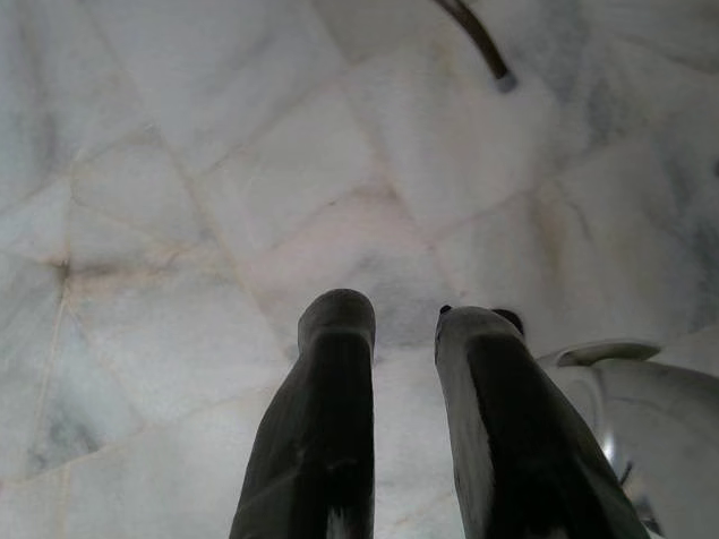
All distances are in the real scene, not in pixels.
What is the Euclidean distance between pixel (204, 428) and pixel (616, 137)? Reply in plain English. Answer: Estimated: 72.3 cm.
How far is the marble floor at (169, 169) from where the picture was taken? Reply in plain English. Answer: Looks like 68.3 cm.
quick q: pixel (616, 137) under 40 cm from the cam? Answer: no
